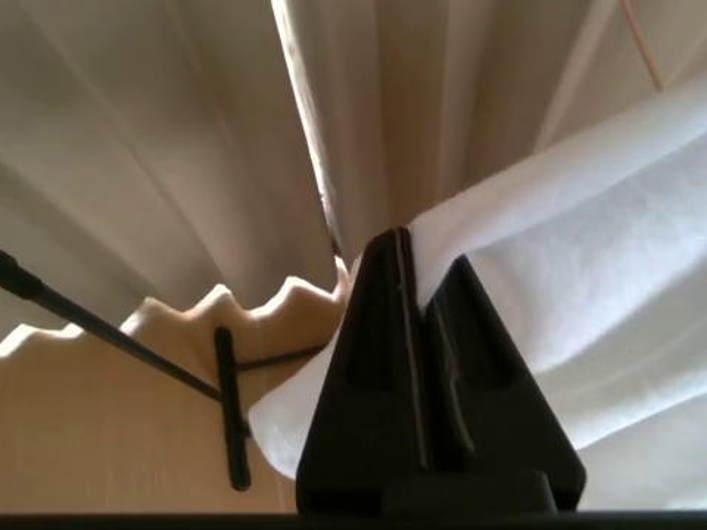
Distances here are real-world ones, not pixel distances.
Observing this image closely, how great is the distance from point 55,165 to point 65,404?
0.797 metres

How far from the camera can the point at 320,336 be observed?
1328 millimetres

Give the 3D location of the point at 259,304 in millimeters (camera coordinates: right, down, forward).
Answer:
(-264, 111, 1376)

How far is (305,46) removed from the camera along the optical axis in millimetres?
721

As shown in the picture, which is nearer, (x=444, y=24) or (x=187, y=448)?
(x=444, y=24)

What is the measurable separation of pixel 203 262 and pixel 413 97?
2.164ft

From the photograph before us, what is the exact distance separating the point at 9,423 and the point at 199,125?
1060 millimetres

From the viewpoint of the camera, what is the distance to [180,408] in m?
1.277

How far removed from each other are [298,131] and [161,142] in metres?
0.229

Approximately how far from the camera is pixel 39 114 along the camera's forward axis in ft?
2.293

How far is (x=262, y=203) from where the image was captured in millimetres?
1026

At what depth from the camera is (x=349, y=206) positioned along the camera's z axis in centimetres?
111.2

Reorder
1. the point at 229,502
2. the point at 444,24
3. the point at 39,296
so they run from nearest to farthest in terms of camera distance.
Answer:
the point at 39,296, the point at 444,24, the point at 229,502

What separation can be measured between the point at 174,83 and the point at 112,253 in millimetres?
510

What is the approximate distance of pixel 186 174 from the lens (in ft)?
2.883

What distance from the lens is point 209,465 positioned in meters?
1.203

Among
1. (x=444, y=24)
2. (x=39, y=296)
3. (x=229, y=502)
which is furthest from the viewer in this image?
(x=229, y=502)

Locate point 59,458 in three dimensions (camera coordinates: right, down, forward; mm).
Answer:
(-748, 495, 1245)

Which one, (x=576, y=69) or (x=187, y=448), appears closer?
(x=576, y=69)

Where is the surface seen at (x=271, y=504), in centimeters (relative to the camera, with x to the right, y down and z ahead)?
(-19.3, 57.0, 114.2)

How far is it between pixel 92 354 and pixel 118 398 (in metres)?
0.163

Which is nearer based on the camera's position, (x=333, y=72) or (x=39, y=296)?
(x=39, y=296)

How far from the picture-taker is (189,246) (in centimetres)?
111.0
